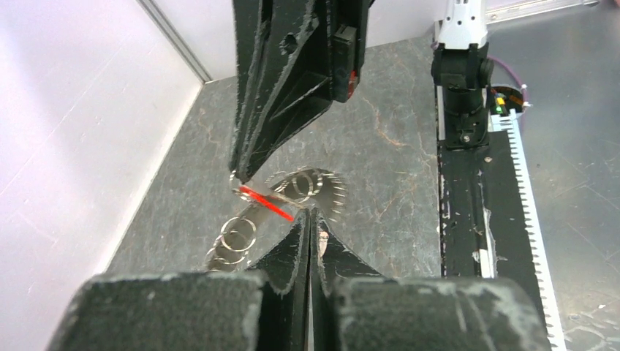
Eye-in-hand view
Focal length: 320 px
Of the surface at (592, 91) and the surface at (378, 27), nearest the camera position is the surface at (592, 91).
From the viewpoint of this photo, the surface at (558, 126) is fifty-two centimetres away.
The actual distance between the surface at (571, 289) and the surface at (378, 27) is close to sixty-nine centimetres.
Weighing the surface at (204, 85) against the surface at (571, 289) for camera distance, the nearer is the surface at (571, 289).
As the crow flies, the surface at (172, 91) to the surface at (204, 85) is eleven centimetres.
The depth of the surface at (382, 68) is seventy-six centimetres.
The camera sees the surface at (172, 91) at a depth of ninety-four centimetres.
Taking depth into account, the surface at (382, 68) and the surface at (592, 91) are forty centimetres apart.
